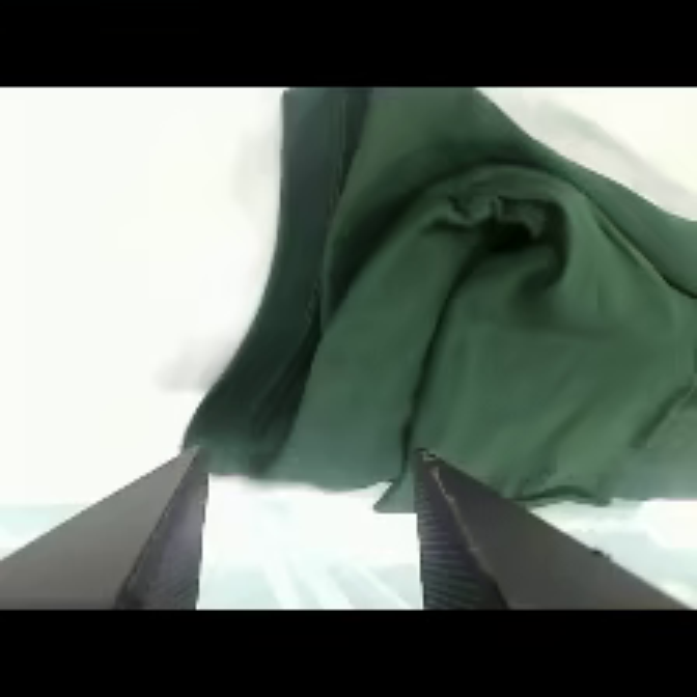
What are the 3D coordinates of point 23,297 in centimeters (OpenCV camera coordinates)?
(-10.4, -2.2, 25.8)

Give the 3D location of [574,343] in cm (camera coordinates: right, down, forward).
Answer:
(12.6, -0.9, 37.8)

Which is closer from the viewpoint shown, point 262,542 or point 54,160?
point 54,160

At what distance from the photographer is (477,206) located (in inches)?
12.66

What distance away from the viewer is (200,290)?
28.7cm

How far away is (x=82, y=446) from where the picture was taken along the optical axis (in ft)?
0.959

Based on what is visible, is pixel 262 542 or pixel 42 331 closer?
pixel 42 331

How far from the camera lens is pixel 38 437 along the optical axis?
282mm

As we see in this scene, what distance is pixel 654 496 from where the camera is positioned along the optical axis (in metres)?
0.493

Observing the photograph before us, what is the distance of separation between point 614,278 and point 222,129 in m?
0.214

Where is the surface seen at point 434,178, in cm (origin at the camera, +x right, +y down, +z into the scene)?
(4.5, -7.6, 31.1)

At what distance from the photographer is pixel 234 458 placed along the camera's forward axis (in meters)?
0.328

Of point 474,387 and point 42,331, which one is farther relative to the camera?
point 474,387

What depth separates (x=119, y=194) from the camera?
258mm

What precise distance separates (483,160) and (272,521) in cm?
19.1

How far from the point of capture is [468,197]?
1.044 ft

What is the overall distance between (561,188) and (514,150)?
0.102 ft

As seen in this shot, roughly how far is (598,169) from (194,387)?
0.214 m

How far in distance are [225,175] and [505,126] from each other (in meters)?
0.124

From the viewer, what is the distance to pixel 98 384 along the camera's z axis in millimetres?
284

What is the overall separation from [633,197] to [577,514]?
20.5 centimetres
